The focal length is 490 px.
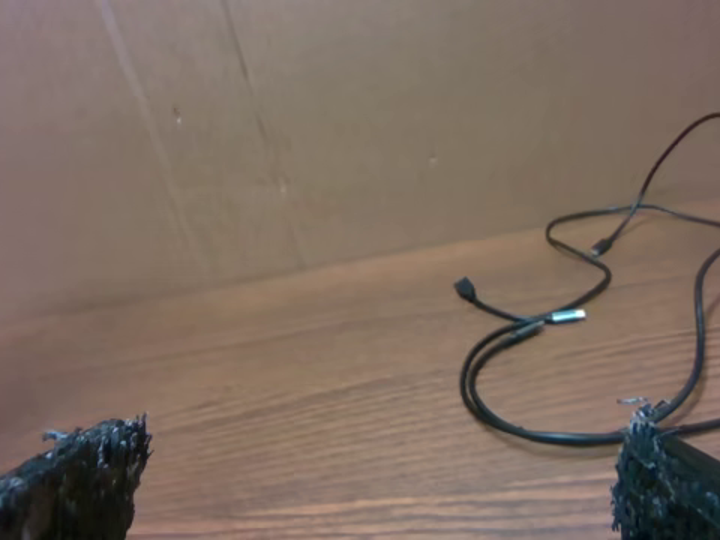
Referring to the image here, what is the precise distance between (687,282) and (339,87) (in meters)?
0.41

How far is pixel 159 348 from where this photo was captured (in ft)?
1.83

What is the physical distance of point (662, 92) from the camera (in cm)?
51.7

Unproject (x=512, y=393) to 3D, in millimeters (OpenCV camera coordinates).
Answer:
(112, 91, 352)

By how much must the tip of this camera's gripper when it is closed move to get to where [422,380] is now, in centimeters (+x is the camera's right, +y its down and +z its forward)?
(4.6, 5.5, 29.7)

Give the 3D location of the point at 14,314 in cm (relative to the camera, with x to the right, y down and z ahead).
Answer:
(-51.4, 6.6, 74.7)

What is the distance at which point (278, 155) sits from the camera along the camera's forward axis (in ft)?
1.97

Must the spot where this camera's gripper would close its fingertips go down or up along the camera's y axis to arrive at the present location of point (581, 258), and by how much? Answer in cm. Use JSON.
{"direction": "up", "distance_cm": 4.6}

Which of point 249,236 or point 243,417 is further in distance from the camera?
point 249,236

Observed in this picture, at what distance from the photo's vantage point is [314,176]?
60.5 cm

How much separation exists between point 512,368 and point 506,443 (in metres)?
0.08

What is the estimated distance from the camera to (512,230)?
60.6cm

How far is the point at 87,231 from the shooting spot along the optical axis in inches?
26.56

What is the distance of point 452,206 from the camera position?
60.1cm

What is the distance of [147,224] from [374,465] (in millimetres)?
481

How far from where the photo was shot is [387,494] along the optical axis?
30.3 centimetres

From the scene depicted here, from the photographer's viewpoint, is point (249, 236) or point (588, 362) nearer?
point (588, 362)

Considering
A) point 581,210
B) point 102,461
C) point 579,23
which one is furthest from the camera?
point 581,210

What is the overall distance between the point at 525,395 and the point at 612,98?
0.37 m

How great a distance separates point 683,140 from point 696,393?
14.04 inches

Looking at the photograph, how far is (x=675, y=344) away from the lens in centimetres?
35.2

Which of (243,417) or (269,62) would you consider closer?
(243,417)

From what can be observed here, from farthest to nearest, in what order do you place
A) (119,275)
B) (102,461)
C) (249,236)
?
(119,275) > (249,236) > (102,461)

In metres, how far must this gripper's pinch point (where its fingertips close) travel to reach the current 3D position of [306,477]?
0.26

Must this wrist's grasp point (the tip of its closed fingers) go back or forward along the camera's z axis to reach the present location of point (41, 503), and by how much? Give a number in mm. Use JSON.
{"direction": "back", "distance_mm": 25}

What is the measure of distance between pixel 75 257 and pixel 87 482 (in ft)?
2.32

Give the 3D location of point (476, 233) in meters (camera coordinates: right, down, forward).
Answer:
(0.149, -0.047, 0.613)
